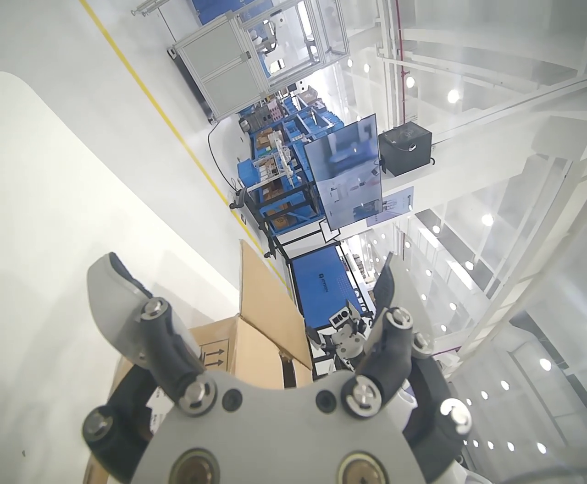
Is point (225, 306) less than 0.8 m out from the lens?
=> Yes.
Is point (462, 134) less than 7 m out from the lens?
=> Yes.
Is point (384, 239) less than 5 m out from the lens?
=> No.
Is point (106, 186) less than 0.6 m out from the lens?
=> Yes.
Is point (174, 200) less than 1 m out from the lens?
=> No.
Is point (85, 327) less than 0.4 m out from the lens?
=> Yes.
